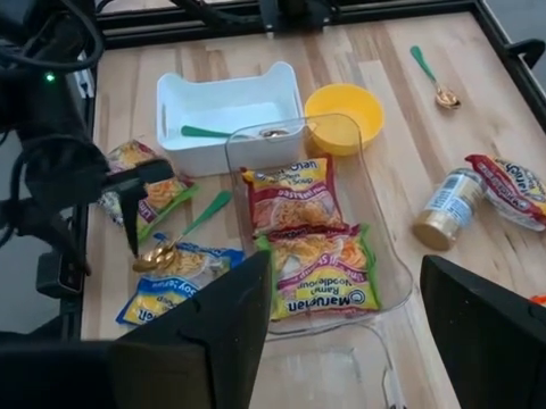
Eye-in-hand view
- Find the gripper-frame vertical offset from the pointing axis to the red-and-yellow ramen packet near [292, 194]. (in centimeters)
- You'd move 9.5 cm down.
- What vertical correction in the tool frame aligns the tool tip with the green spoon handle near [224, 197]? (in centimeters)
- The gripper should go 12.0 cm down.
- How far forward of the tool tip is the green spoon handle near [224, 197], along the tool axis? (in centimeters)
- Close to 40.8 cm.
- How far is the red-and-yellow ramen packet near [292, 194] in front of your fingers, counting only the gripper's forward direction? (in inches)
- Roughly 13.5 in ahead of the tips.
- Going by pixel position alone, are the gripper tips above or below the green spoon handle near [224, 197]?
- In the image, the gripper tips are below the green spoon handle near [224, 197].
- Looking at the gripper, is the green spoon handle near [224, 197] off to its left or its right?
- Left, that's it.
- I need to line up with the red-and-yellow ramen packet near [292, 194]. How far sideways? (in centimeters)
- Estimate: 3.8 cm left.
